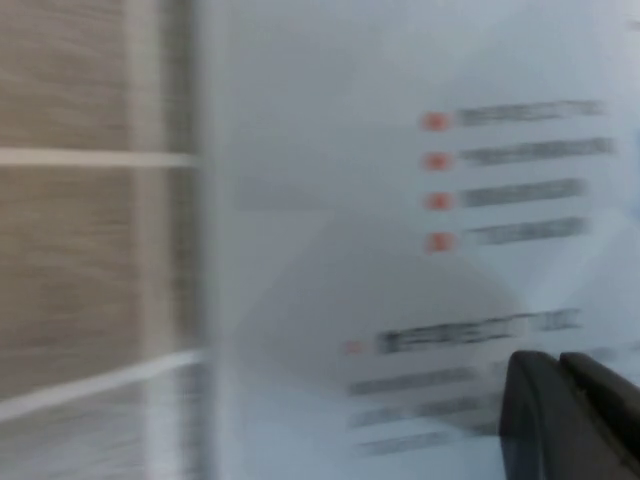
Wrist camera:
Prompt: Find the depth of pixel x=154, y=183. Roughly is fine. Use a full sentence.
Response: From the viewpoint of this photo, pixel x=154, y=183 is 5 inches away.

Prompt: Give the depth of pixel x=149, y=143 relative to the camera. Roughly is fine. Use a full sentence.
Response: Looking through the camera, pixel x=149, y=143 is about 5 inches away.

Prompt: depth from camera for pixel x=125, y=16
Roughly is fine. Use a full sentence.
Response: In this image, the depth of pixel x=125, y=16 is roughly 5 inches.

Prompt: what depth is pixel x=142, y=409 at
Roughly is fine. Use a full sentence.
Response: The distance from the camera to pixel x=142, y=409 comes out to 5 inches.

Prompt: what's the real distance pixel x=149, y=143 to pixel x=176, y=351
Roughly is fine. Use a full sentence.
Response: Measured in 3D, the distance from pixel x=149, y=143 to pixel x=176, y=351 is 2 inches.

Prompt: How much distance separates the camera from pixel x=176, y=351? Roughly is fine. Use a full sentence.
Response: The camera depth at pixel x=176, y=351 is 5 inches.

